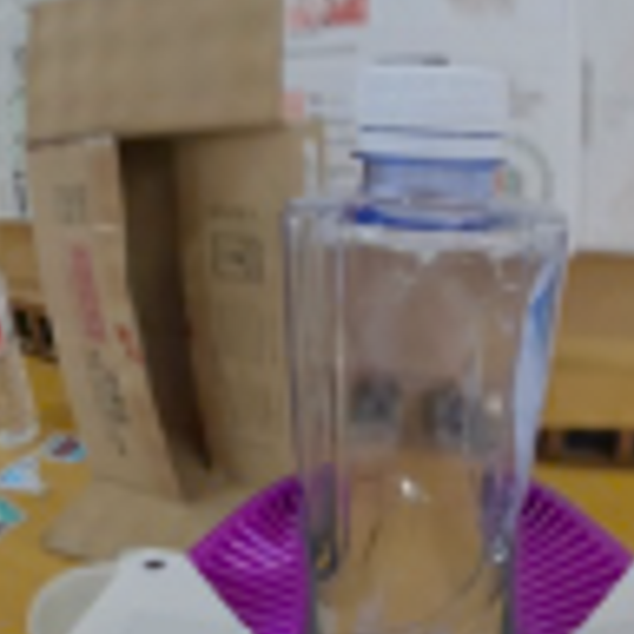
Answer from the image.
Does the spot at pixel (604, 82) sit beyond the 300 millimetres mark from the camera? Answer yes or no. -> yes
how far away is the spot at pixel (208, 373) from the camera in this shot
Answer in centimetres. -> approximately 46.4 centimetres
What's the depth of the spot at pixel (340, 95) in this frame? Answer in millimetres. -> approximately 486 millimetres
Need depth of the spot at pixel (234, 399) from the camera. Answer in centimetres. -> approximately 45.8 centimetres
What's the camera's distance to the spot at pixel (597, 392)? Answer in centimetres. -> approximately 47.4 centimetres
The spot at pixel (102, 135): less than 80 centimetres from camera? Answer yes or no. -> yes
